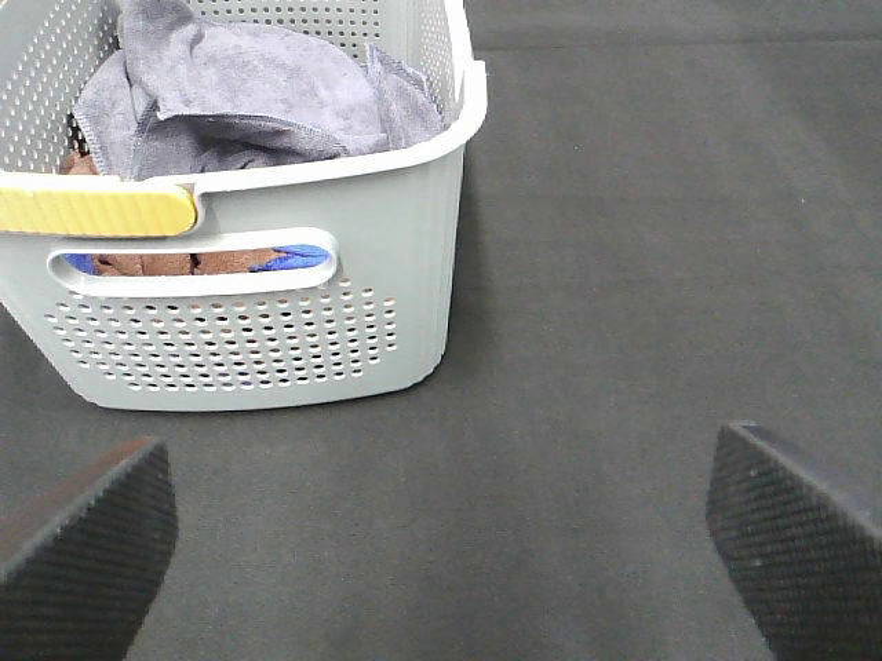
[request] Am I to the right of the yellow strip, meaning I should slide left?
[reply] yes
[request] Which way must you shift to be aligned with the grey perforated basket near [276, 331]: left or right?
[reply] left
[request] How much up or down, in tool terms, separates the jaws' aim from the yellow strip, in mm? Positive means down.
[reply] -13
